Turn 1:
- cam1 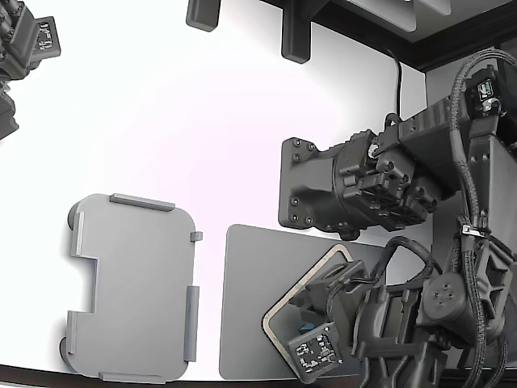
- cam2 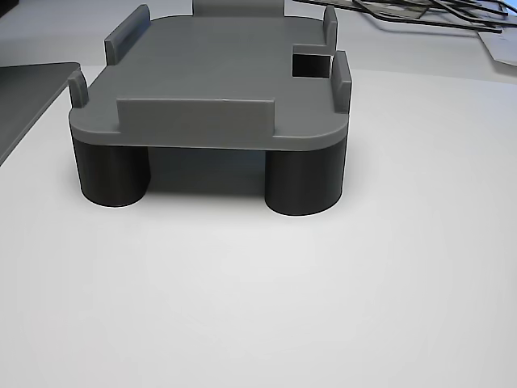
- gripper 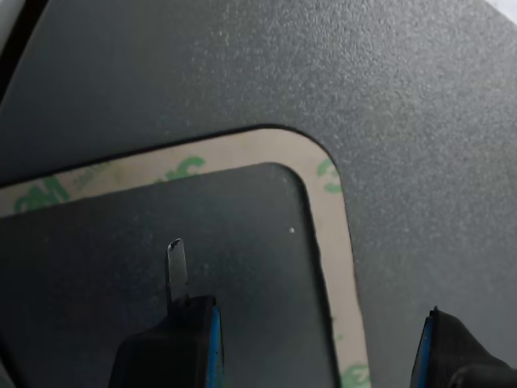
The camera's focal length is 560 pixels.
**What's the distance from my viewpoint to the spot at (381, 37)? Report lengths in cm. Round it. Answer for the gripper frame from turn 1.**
16 centimetres

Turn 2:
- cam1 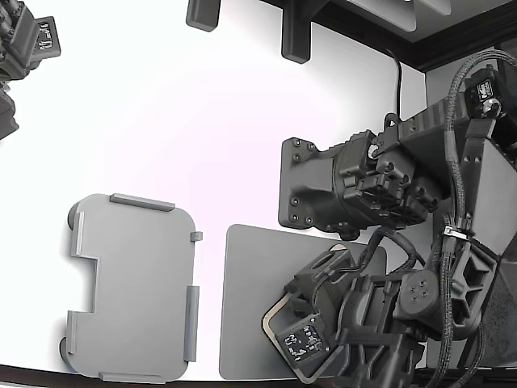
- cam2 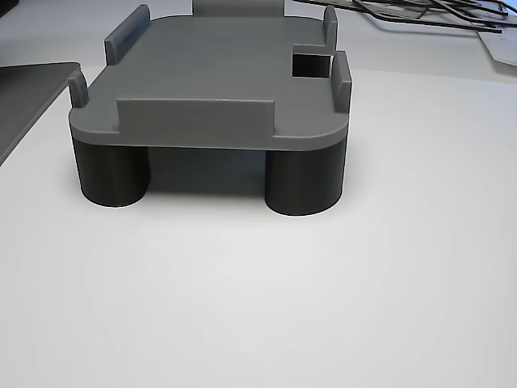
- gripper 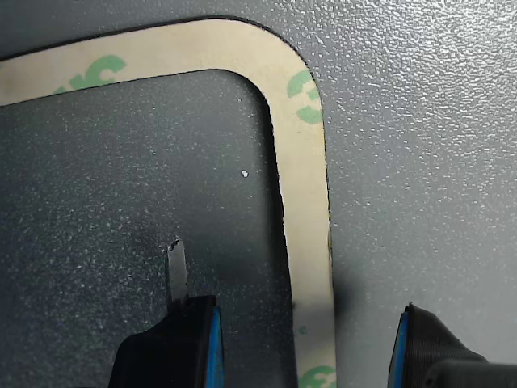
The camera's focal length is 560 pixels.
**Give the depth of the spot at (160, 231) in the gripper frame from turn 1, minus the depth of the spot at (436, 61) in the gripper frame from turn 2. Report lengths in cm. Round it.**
7 centimetres

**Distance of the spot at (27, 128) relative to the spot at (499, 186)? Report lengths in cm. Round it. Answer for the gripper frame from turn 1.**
16 centimetres

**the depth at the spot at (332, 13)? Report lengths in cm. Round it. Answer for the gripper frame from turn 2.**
11 centimetres

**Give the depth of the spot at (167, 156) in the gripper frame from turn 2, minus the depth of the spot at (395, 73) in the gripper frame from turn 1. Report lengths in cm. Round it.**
-4 centimetres

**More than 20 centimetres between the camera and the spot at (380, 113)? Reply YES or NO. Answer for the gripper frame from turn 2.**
NO

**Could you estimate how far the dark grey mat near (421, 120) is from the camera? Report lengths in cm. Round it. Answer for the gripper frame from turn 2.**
12 centimetres

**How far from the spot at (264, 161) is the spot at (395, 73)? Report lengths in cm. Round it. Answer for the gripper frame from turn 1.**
5 centimetres

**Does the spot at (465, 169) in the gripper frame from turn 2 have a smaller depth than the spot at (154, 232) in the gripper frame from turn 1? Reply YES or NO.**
YES

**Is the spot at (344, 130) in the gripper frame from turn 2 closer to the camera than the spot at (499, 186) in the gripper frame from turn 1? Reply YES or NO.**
YES

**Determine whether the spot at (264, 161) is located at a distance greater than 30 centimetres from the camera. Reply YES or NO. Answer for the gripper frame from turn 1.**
NO

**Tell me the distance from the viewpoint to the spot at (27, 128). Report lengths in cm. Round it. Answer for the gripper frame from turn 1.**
17 centimetres

